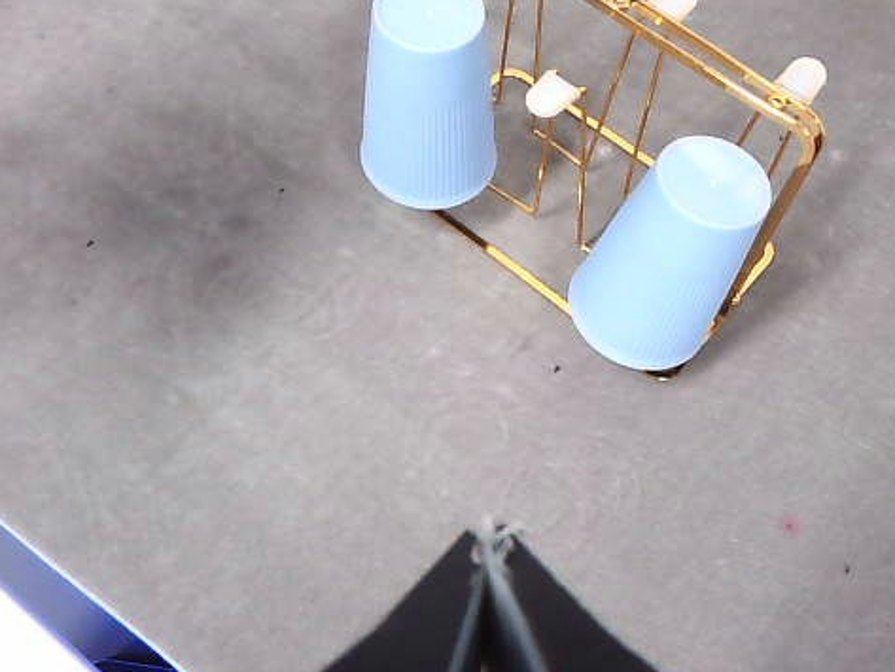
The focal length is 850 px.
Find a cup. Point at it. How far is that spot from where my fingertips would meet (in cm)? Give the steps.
Where the fingertips would meet: pixel (494, 550), depth ≈ 13.4 cm
Cup: pixel (428, 152), depth ≈ 45.0 cm
Ahead = object depth − fingertip depth = 45.0 − 13.4 = 31.6 cm
Right of the fingertips ≈ -3.5 cm
Down from the fingertips ≈ -14.9 cm
Distance = √(ahead² + right² + down²) = √(31.6² + (-3.5)² + (-14.9)²) = 35.1 cm
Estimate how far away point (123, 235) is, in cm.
53.4
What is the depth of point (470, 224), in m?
0.551
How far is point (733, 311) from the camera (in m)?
0.533
